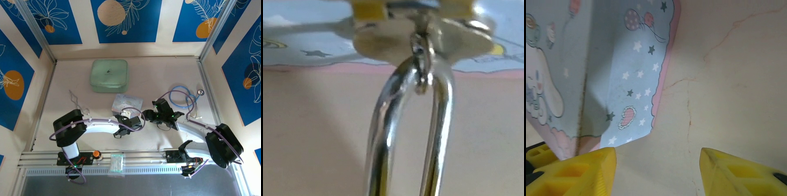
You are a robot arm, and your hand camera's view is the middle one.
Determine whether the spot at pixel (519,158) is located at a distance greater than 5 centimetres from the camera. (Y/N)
Y
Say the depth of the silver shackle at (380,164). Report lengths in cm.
The distance from the camera to the silver shackle at (380,164) is 6.7 centimetres.
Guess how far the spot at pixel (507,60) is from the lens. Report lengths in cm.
The depth of the spot at pixel (507,60) is 7.9 centimetres.
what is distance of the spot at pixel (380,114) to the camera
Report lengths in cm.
The spot at pixel (380,114) lies at roughly 6.6 centimetres from the camera.
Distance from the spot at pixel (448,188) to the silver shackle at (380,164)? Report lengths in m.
The distance separating the silver shackle at (380,164) and the spot at pixel (448,188) is roughly 0.035 metres.
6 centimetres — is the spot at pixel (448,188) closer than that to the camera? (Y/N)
N
